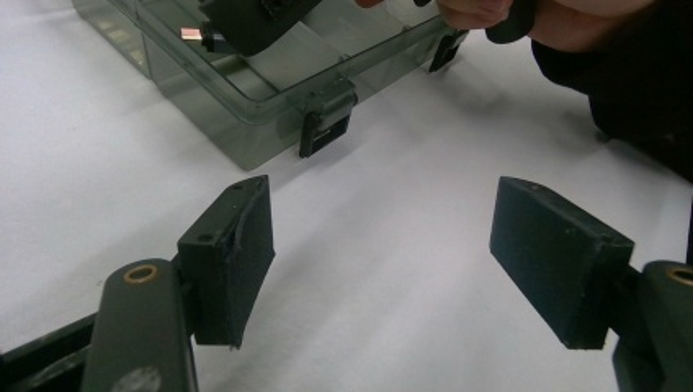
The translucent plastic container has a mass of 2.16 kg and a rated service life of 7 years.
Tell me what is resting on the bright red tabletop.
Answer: The surface is white, not red; a translucent plastic box rests on it.
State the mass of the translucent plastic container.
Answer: 2.16 kg
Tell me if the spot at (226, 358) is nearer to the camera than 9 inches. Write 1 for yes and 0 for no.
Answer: 1
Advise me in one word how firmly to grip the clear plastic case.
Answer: Gently
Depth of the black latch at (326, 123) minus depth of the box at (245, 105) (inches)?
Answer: 1.1 inches
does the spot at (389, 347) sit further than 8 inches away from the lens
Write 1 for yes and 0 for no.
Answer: 0
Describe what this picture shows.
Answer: An open dark gripper faces a translucent plastic box with latches on a white surface, while a person's hands hold a black object above it.
